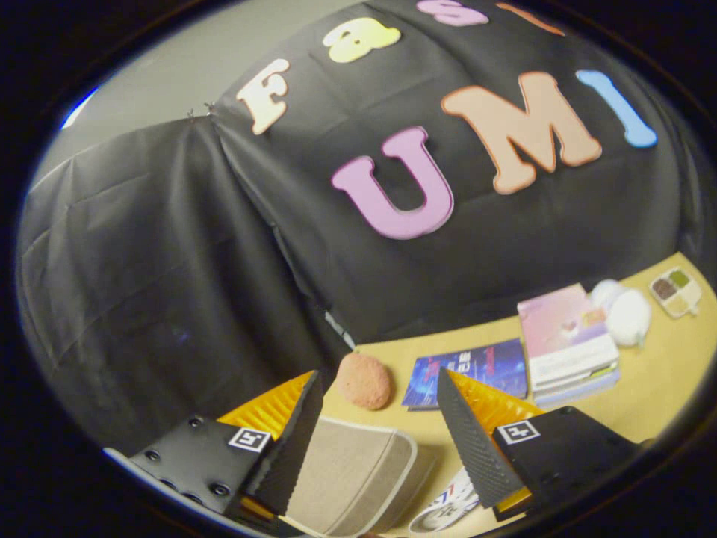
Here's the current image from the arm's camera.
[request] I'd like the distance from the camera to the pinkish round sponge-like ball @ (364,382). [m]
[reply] Looks like 0.484 metres.
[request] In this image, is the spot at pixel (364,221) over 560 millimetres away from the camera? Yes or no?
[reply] yes
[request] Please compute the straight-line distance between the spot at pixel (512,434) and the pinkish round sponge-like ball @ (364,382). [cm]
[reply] It comes to 48.4 centimetres.
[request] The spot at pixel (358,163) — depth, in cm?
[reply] Approximately 63.6 centimetres.
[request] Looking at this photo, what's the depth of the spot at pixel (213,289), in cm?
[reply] 68.8 centimetres.
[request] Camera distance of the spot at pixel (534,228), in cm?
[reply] The spot at pixel (534,228) sits about 48.0 centimetres away.
